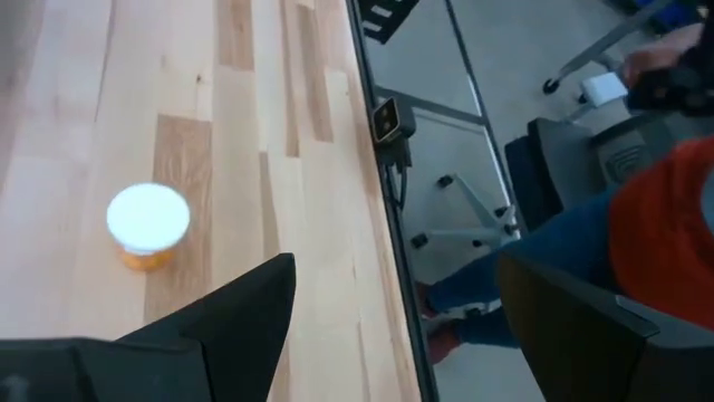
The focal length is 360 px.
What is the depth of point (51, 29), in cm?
30.5
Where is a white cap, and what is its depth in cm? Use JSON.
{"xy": [147, 211], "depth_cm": 22.9}
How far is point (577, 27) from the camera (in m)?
4.145
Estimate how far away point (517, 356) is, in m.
1.660
